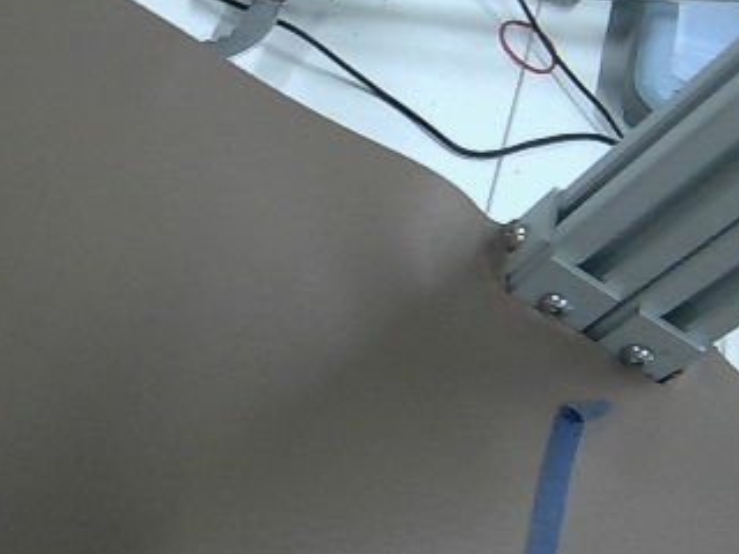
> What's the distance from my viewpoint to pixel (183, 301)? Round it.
Around 29 centimeters.
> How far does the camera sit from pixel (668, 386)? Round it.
It's roughly 37 centimeters from the lens.
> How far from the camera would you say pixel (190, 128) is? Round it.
Pixel (190, 128) sits about 33 centimeters away.
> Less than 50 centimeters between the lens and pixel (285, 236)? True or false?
True.
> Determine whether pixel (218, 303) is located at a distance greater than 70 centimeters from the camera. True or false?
False.
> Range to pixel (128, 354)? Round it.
It's roughly 27 centimeters from the lens.
